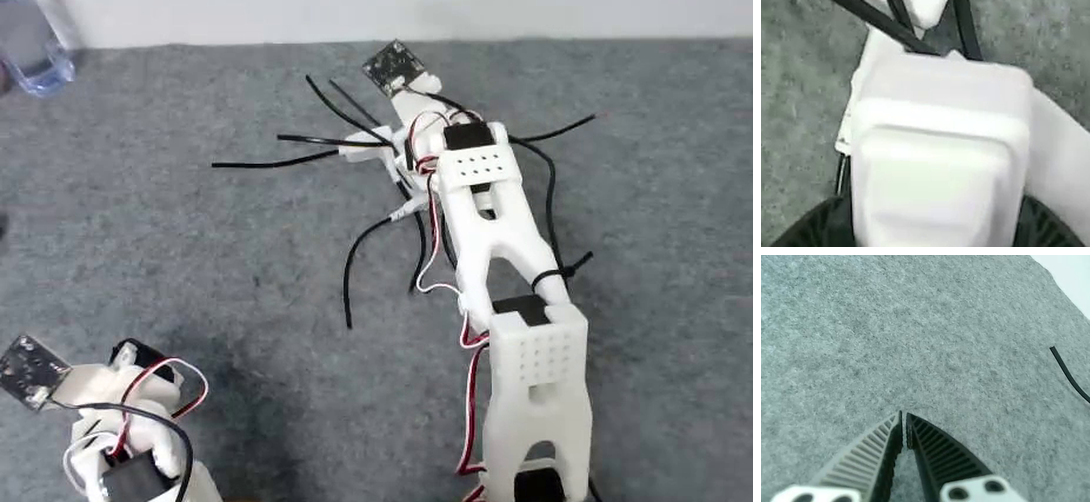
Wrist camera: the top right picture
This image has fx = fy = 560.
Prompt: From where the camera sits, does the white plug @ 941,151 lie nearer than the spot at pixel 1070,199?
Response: Yes

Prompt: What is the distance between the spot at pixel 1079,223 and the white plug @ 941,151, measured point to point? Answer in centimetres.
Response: 4.7 centimetres

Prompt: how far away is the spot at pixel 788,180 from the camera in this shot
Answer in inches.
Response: 6.4 inches

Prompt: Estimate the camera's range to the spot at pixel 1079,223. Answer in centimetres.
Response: 13.4 centimetres

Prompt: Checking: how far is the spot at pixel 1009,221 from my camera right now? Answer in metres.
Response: 0.114 metres

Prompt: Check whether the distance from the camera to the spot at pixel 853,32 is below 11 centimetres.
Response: No

